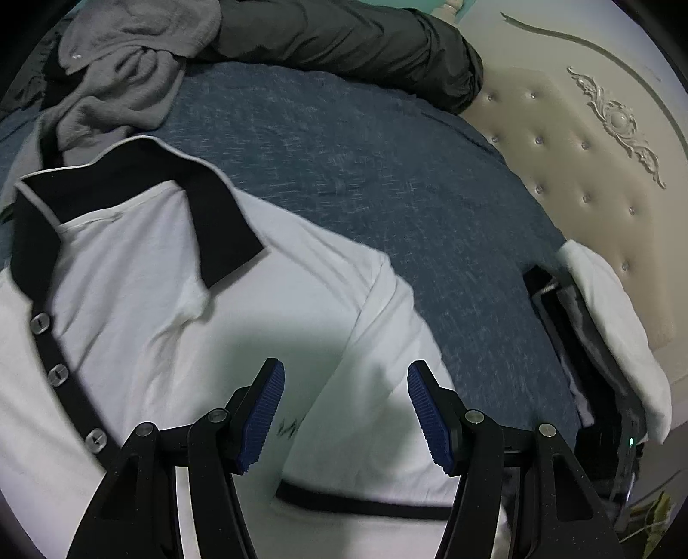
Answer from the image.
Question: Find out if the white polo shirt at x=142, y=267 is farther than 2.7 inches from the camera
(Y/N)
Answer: Y

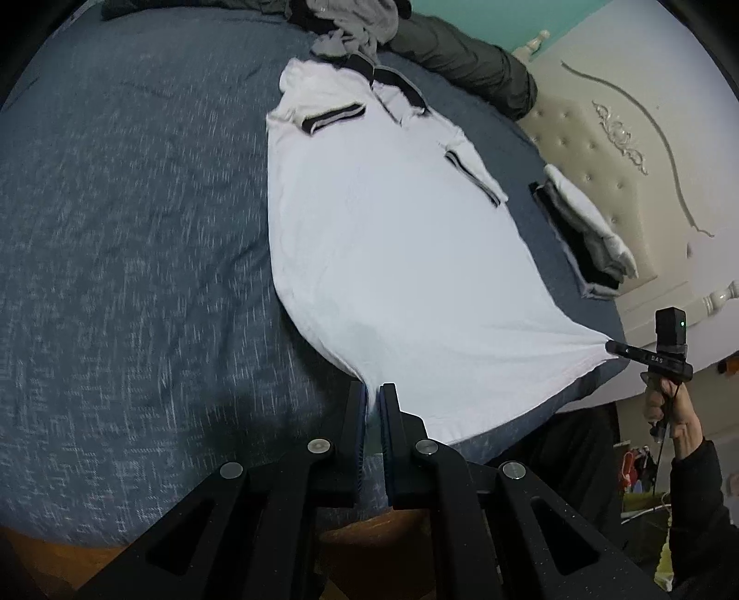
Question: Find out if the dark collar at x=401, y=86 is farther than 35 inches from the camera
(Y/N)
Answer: N

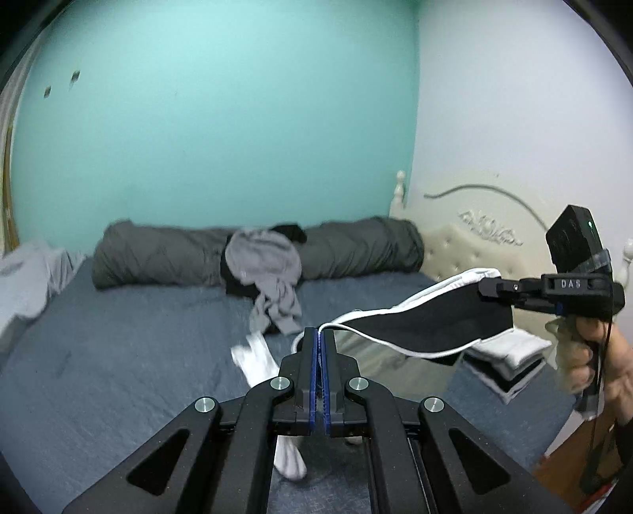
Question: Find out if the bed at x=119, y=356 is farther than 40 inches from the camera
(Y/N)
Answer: N

